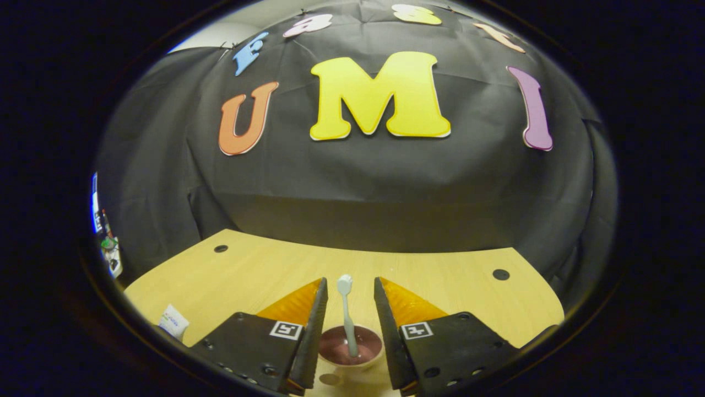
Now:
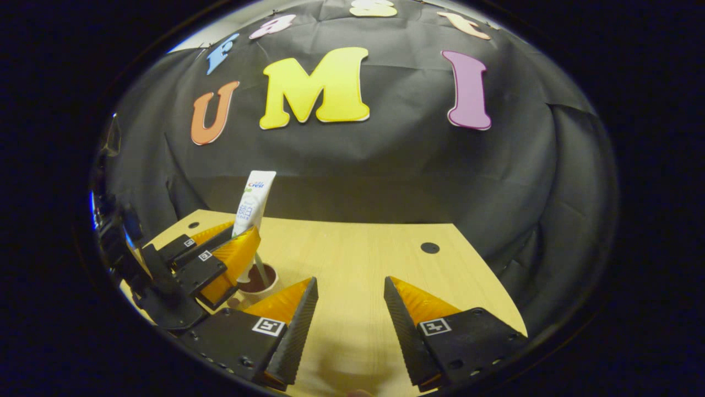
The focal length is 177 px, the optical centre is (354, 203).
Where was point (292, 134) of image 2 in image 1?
[354, 149]
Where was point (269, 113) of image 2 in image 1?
[323, 121]
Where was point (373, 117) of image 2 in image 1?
[454, 133]
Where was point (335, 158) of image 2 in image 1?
[411, 180]
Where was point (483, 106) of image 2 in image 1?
[546, 125]
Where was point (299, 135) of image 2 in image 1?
[363, 150]
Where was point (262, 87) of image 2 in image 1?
[310, 90]
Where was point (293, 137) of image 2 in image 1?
[355, 152]
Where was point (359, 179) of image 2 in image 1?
[437, 205]
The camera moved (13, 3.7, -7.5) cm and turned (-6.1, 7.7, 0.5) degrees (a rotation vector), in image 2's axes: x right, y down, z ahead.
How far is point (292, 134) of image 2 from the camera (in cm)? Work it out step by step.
Same point in image 1: (354, 149)
Lens distortion: too large to triangulate
Depth by eye ≈ 45.9 cm
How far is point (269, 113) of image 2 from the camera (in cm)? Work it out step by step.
Same point in image 1: (323, 121)
Lens distortion: too large to triangulate
Depth by eye ≈ 43.8 cm
